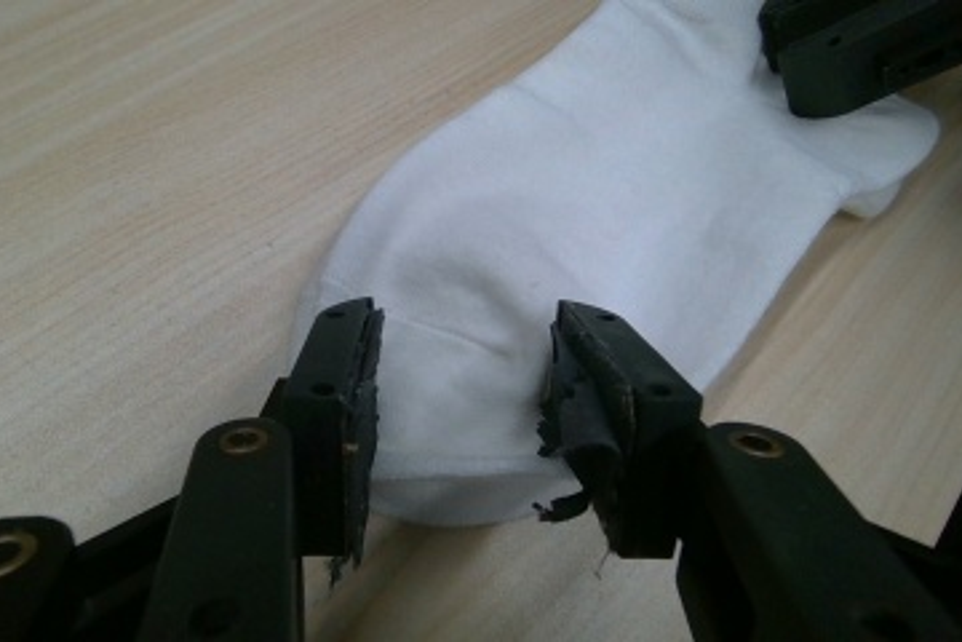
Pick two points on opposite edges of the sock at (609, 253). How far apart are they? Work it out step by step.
Actual size ≈ 8.3 cm
Edge pixels: (488, 96), (710, 384)
Apparent size = sqrt((710 - 488)^2 + (384 - 96)^2) = 364 px
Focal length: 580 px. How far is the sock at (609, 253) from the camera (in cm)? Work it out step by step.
Depth = focal length * actual size / apparent size = 580 * 8.3 / 364 = 13.2 cm
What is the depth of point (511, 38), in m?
0.167
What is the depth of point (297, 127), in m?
0.141
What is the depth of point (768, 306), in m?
0.131
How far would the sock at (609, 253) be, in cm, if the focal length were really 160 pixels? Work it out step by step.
Depth = focal length * actual size / apparent size = 160 * 8.3 / 364 = 3.6 cm
